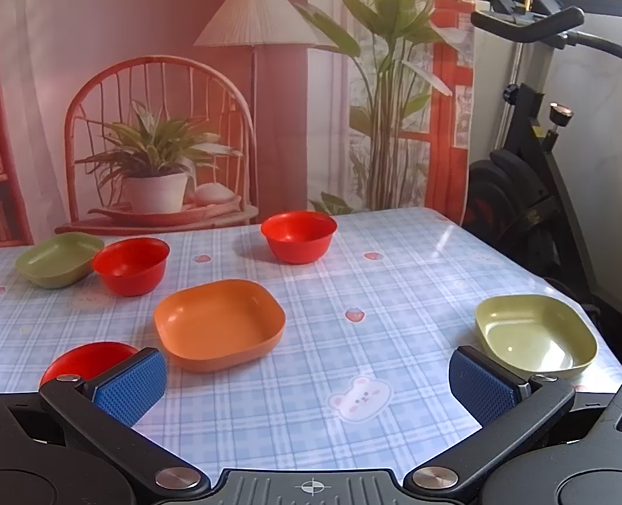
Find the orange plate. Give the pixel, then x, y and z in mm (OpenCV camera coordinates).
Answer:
[219, 317], at (-115, 82, 539)

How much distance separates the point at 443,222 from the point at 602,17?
79.2cm

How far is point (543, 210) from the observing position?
0.871 m

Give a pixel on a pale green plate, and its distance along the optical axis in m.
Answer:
(535,335), 0.495 m

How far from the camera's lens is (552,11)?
0.816 metres

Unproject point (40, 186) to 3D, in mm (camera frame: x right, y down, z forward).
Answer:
(-595, -145, 823)

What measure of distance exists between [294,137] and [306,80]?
0.125 meters

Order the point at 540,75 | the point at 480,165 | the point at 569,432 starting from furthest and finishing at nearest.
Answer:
the point at 480,165, the point at 540,75, the point at 569,432

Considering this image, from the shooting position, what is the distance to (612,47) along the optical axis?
0.776 metres

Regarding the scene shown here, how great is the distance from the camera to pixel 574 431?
76 mm

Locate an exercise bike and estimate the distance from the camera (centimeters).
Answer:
(535, 166), 90.4 centimeters

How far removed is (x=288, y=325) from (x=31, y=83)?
0.723m

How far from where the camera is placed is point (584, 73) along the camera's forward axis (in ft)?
3.218

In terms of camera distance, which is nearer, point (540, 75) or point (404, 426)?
point (404, 426)

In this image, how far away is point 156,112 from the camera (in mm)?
815

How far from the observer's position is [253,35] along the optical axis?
2.566ft

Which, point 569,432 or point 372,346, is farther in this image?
point 372,346

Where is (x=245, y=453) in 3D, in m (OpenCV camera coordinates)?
(-0.059, 0.183, 0.366)

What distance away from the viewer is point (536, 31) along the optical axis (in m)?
0.568

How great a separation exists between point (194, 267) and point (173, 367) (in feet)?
0.744
